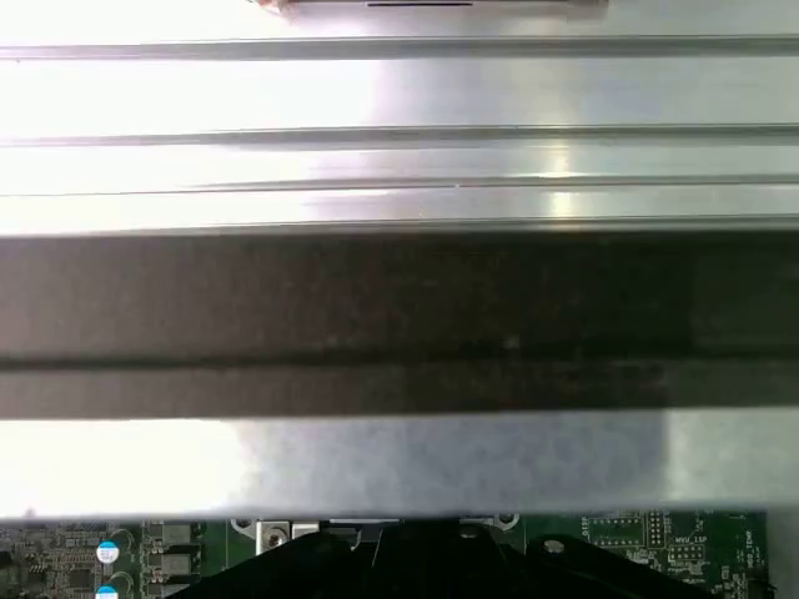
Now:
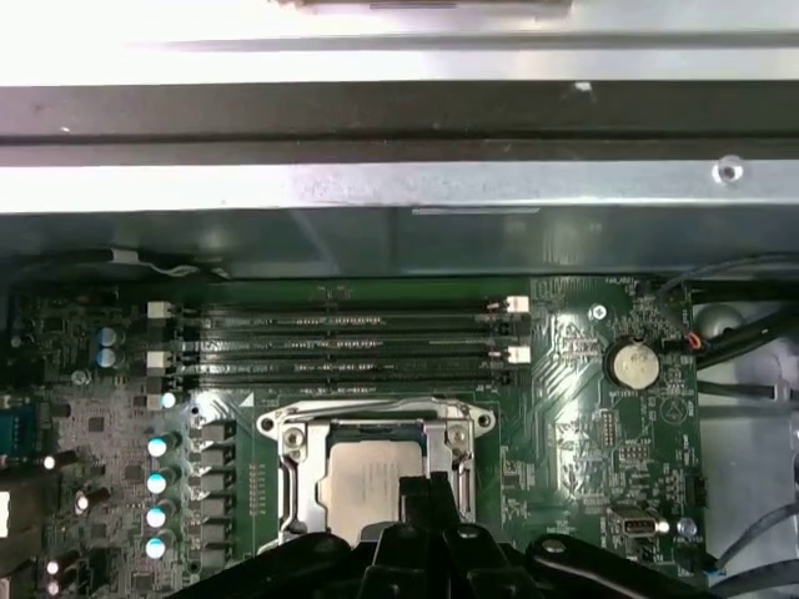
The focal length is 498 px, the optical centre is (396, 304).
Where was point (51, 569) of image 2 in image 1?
out of view
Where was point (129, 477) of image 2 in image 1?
[75, 584]
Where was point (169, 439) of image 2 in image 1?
[123, 540]
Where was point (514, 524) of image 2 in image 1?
out of view
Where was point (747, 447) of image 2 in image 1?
out of view
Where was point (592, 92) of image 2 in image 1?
moved
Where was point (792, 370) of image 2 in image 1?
out of view
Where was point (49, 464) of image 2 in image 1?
out of view
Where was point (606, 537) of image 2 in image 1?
out of view
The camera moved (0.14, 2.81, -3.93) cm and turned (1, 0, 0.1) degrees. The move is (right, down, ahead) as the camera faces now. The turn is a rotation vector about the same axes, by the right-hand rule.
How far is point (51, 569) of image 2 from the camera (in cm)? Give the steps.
Match in image 1: out of view, so can't triangulate
Depth ≈ 19.7 cm
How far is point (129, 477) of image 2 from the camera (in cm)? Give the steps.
Match in image 1: (75, 584)
Lens distortion: small
Without the rotation = (75, 584) rotated by (-1, 0, -0.1) degrees = (72, 596)
Parallax in y = 596 − 477 = 119 px
Pixels from centre = 596 − 304 = 292 px
Depth = (focal length × move down − pixels from centre × move ahead) / parallax = (498 × 2.81 − 292 × (-3.93)) / 119 = (1399.38 − (-1147.56)) / 119 = 2546.94 / 119 = 21.4 cm
